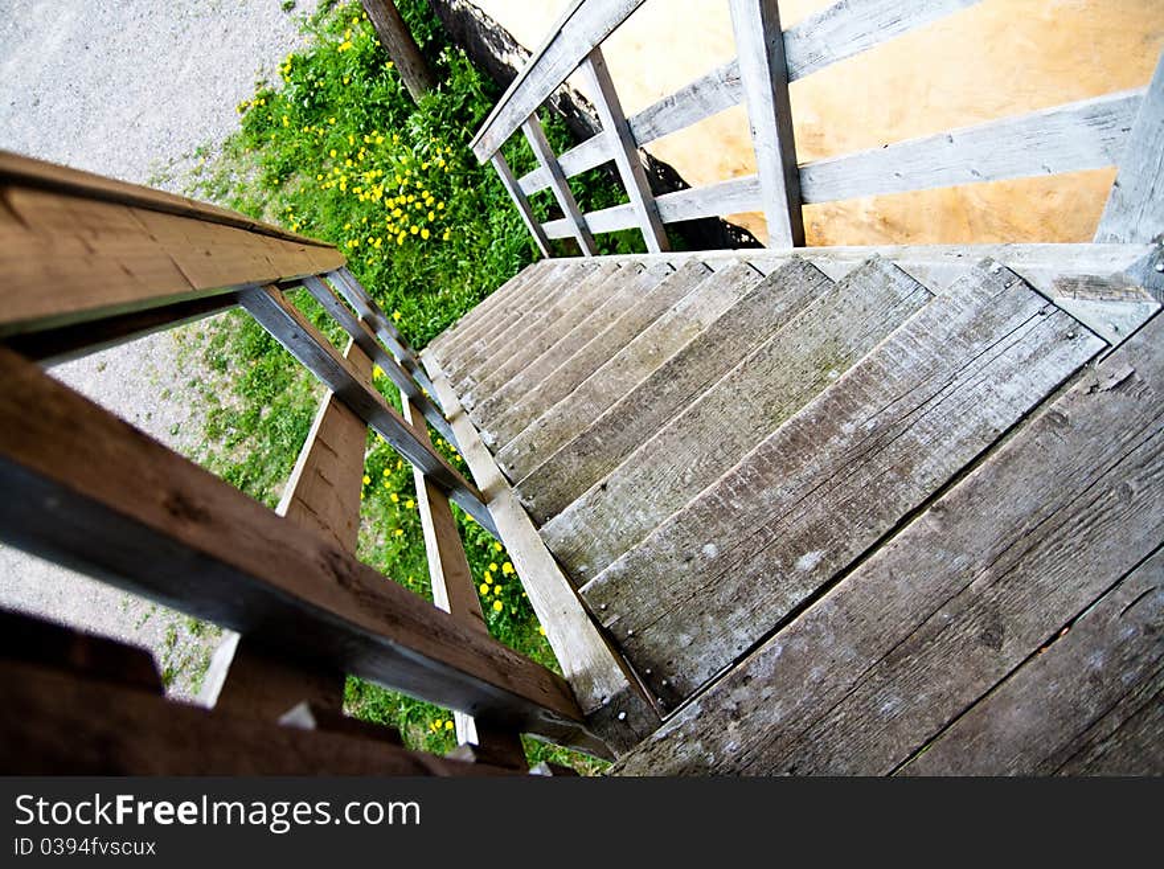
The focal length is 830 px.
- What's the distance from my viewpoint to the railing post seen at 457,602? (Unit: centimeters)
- The railing post seen at 457,602 sits about 174.1cm away.
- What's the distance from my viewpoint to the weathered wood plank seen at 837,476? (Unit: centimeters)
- Around 129.0cm.
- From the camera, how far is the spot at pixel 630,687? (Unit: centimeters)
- It's roughly 118.9cm from the lens.
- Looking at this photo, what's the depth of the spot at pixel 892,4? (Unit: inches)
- Approximately 61.7in.
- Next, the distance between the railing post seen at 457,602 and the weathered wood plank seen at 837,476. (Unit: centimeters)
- Best guess: 85.0cm.
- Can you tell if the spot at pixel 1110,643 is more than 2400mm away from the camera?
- no
